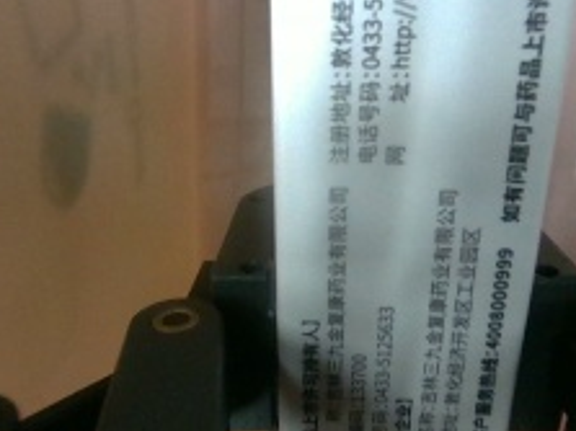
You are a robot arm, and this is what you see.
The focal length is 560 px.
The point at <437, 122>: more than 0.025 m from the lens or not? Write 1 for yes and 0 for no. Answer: 1
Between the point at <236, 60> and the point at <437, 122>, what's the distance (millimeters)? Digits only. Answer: 99
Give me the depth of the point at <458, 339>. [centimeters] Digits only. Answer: 7.1
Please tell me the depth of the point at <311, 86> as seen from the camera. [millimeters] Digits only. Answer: 61
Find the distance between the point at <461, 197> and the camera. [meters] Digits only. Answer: 0.064
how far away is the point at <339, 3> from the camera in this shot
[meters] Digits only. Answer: 0.058
